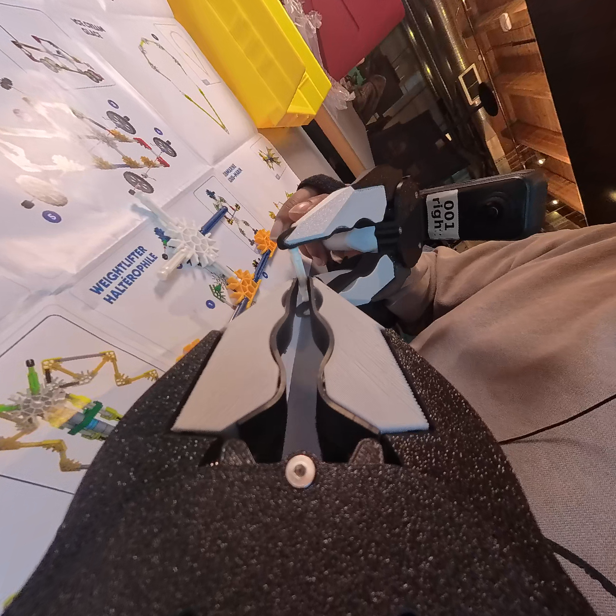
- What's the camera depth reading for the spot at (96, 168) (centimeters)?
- The camera sees the spot at (96, 168) at a depth of 15.9 cm.
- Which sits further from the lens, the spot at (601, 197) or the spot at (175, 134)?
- Of the pair the spot at (175, 134) and the spot at (601, 197), the one farther out is the spot at (601, 197).
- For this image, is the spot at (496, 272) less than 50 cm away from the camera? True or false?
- True
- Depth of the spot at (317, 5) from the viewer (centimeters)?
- The spot at (317, 5) lies at roughly 72.1 cm from the camera.
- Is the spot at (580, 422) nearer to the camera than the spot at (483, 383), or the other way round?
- Between the spot at (483, 383) and the spot at (580, 422), the one more in the foreground is the spot at (580, 422).
